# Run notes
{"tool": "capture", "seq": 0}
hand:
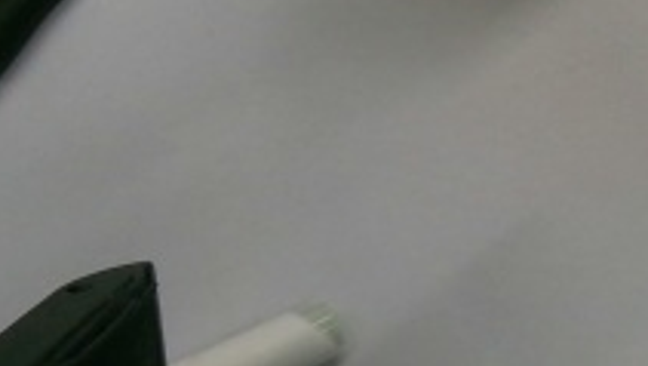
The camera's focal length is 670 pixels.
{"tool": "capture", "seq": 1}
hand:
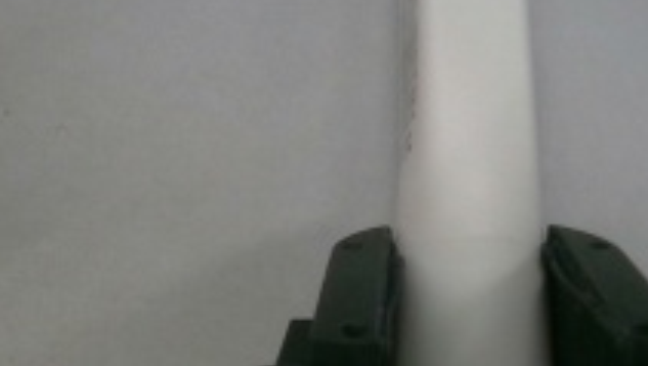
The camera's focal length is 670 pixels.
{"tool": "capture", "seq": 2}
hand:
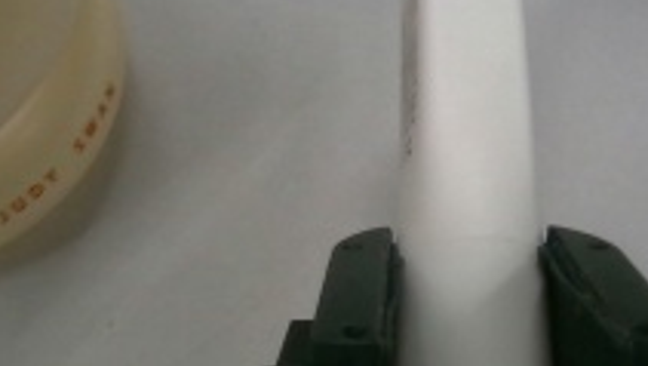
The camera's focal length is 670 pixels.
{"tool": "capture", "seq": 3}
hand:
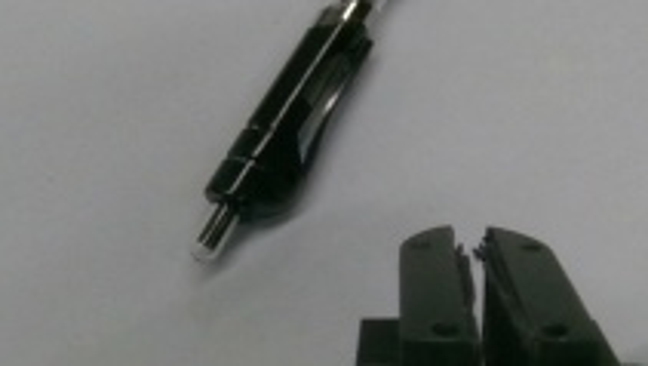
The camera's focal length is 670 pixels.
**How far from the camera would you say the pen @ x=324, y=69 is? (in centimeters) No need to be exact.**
I'd estimate 14 cm.

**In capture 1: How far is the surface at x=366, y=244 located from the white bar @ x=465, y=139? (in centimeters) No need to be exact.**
roughly 2 cm

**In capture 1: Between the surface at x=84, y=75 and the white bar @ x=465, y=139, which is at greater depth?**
The surface at x=84, y=75, it's more distant.

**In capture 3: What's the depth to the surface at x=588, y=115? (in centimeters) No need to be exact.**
It's about 15 cm away.

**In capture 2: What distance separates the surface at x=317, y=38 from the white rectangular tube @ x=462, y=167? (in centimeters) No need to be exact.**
Roughly 11 cm.

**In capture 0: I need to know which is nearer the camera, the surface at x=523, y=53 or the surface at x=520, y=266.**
Looks like the surface at x=520, y=266.

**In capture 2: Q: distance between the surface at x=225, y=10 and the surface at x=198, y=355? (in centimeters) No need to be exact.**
Best guess: 9 cm.

